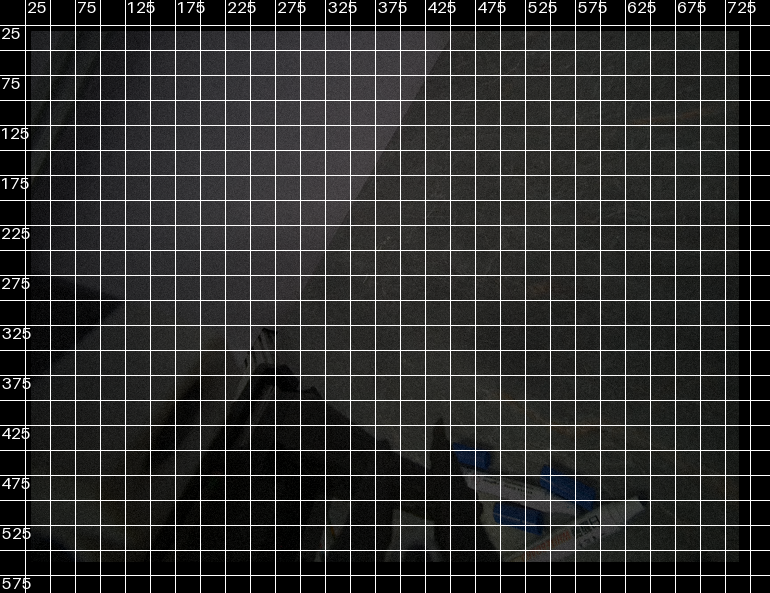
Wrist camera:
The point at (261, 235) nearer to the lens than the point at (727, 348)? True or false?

False.

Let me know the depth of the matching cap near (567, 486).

7.9 inches.

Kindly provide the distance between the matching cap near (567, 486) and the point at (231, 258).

23.3 inches.

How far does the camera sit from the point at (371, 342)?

16.4 inches.

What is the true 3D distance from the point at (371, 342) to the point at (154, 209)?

15.9 inches.

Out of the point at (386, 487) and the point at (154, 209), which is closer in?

The point at (386, 487).

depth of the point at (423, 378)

13.1 inches.

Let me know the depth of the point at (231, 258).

22.9 inches.

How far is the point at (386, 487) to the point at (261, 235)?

22.8 inches.

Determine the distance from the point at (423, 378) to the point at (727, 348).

9.6 inches.

